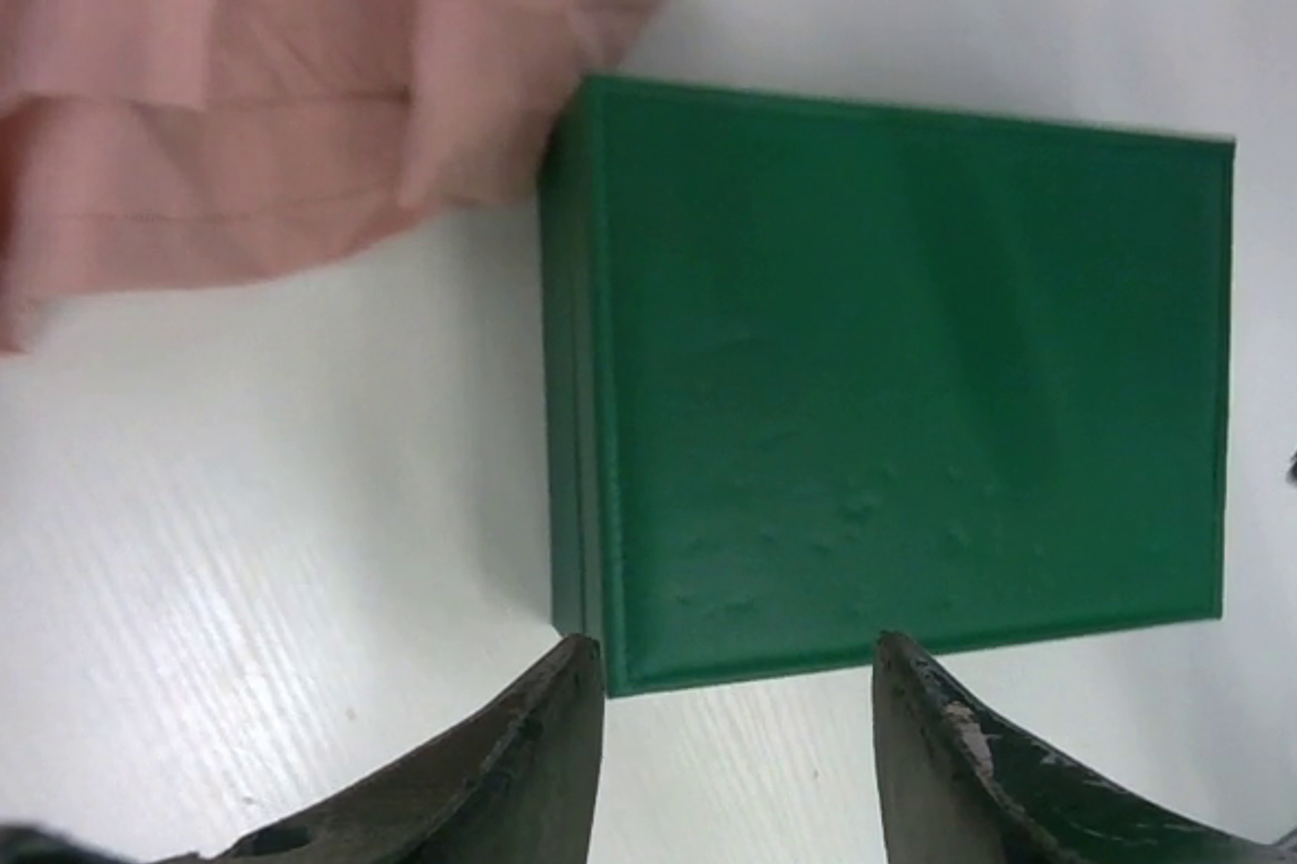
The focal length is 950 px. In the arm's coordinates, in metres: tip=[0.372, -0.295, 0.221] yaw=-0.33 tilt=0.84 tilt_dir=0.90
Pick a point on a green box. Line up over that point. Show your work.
Green box: pixel (891, 302)
Going straight down, the gripper lands at: (537, 525)
Error right in the image ≈ 0.096 m
Error up in the image ≈ 0.073 m
Image right, in the arm's axes = (cos(yaw), sin(yaw)) = (cos(-0.33), sin(-0.33)) = (0.946, -0.324)
Image up, in the arm's axes = (-sin(yaw), cos(yaw)) = (0.324, 0.946)
Move = error right × image right + error up × image up = 0.096 × (0.946, -0.324) + 0.073 × (0.324, 0.946) = (0.114, 0.038) m
Target = tip + move = (0.372, -0.295) + (0.114, 0.038) = (0.486, -0.257) m
Length of the move = √(0.114² + 0.038²) = 0.120 m
Lined up to begin with (within 0.02 m)? 0.120 ≥ 0.02, so no
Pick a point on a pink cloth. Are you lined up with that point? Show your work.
Pink cloth: pixel (62, 148)
Going straight down, the gripper lands at: (537, 525)
Error right in the image ≈ -0.125 m
Error up in the image ≈ 0.106 m
Image right, in the arm's axes = (cos(yaw), sin(yaw)) = (cos(-0.33), sin(-0.33)) = (0.946, -0.324)
Image up, in the arm's axes = (-sin(yaw), cos(yaw)) = (0.324, 0.946)
Move = error right × image right + error up × image up = -0.125 × (0.946, -0.324) + 0.106 × (0.324, 0.946) = (-0.084, 0.141) m
Target = tip + move = (0.372, -0.295) + (-0.084, 0.141) = (0.288, -0.154) m
Length of the move = √((-0.084)² + 0.141²) = 0.164 m
Lined up (within 0.02 m)? 0.164 ≥ 0.02, so no
